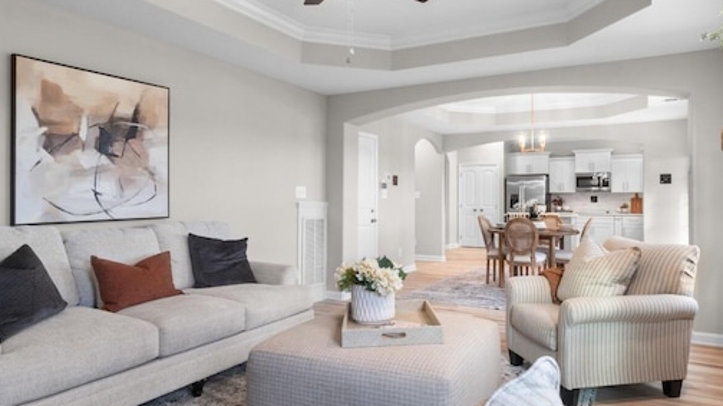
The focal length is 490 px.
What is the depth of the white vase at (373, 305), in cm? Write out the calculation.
Edges: (350, 305), (395, 305)
Physical size ≈ 22.7 cm
Apparent size = 395 - 350 = 45 px
Depth = focal length * physical size / apparent size = 490 * 22.7 / 45 = 247.2 cm
